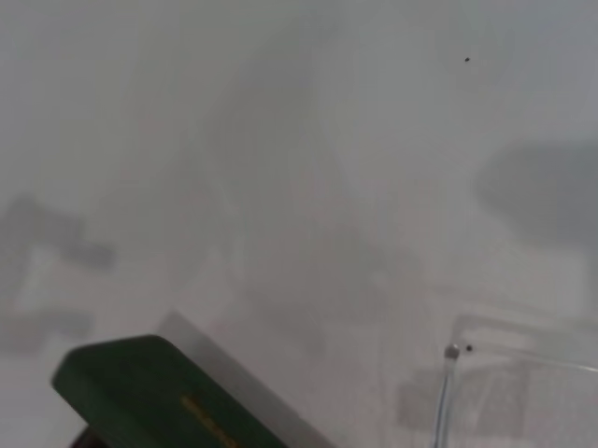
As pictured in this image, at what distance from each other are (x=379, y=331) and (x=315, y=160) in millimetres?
107

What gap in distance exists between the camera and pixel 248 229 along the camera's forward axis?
0.323 meters

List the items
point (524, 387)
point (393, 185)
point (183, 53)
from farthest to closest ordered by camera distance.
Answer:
point (183, 53) → point (393, 185) → point (524, 387)

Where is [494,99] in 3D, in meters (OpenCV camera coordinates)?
(0.106, -0.070, 0.318)

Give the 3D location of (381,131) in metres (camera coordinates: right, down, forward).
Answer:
(0.044, -0.054, 0.327)

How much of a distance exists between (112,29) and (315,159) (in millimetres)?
189

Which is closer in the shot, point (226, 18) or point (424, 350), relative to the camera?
point (424, 350)

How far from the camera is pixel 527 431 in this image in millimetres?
256

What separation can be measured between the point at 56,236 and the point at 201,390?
0.521 feet

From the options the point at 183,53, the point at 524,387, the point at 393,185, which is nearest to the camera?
the point at 524,387

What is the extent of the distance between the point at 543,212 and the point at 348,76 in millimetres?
139

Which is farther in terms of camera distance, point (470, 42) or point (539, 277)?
point (470, 42)

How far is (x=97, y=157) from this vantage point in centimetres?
36.7

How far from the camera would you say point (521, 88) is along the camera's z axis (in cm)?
31.7

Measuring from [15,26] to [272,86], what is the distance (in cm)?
22.3

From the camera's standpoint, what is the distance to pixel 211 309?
1.018 ft

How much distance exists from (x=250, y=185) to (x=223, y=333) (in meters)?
0.088

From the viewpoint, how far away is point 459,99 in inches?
12.70

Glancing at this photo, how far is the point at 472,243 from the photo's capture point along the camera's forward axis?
291 millimetres

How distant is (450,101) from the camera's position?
1.061 feet

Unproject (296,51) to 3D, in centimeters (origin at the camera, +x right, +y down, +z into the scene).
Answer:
(-0.5, -11.0, 36.0)

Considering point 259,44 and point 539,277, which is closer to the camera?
point 539,277

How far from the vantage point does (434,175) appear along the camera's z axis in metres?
0.309
